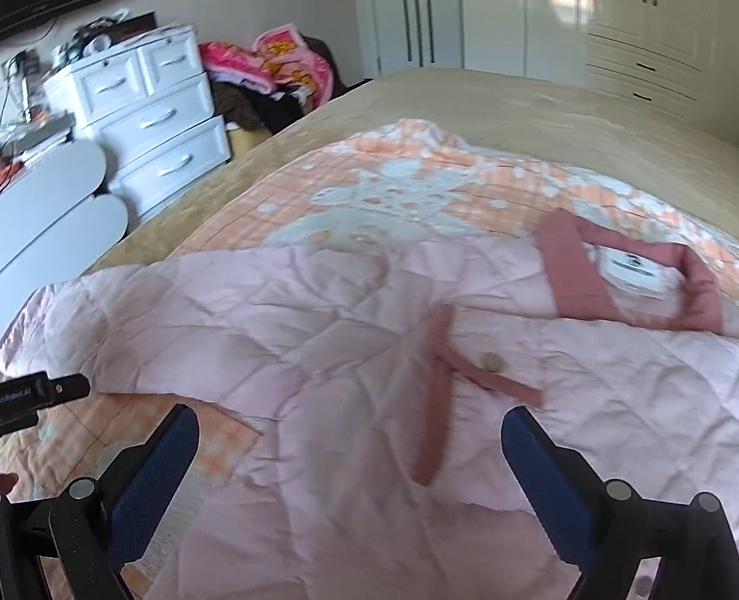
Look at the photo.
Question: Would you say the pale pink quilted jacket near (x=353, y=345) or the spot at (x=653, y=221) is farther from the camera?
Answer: When the pale pink quilted jacket near (x=353, y=345) and the spot at (x=653, y=221) are compared by camera distance, the farther is the spot at (x=653, y=221).

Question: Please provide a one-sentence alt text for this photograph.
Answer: A pale pink quilted jacket lies spread out on a bed in front of a robotic gripper.

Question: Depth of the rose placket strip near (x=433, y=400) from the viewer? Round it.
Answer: From the lens, the rose placket strip near (x=433, y=400) is about 8 inches away.

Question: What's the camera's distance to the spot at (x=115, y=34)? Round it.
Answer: Seen from the camera, the spot at (x=115, y=34) lies at a depth of 32 inches.

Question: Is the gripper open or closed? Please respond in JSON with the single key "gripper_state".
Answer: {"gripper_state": "open"}

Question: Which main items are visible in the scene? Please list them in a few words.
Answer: Quilted garment, patterned blanket, bed, white drawers, cabinets, gripper jaws

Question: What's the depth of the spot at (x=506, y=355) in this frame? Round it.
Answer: The spot at (x=506, y=355) has a depth from the camera of 9 inches.

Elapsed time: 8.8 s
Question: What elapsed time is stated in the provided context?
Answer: The stated elapsed time is 8.8 seconds.

